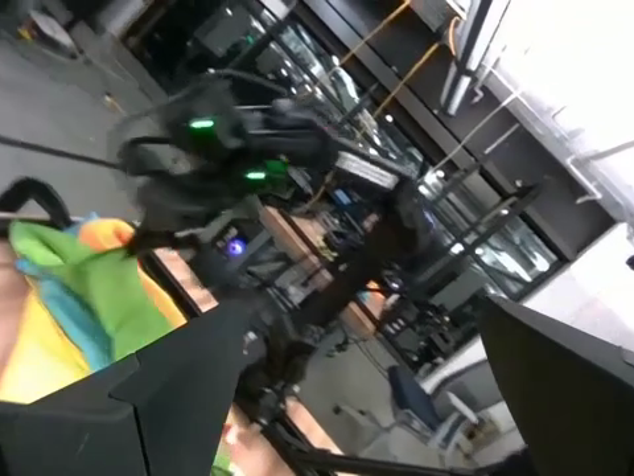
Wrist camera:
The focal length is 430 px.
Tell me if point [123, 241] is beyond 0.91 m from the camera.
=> No
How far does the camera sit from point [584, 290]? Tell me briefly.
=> It's 4.34 m away.
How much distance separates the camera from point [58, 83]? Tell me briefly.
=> Around 3.34 m.
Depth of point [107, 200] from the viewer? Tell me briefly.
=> The depth is 2.71 m.
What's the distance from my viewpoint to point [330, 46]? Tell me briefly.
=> Approximately 4.52 m.
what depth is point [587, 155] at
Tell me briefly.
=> It's about 4.07 m away.
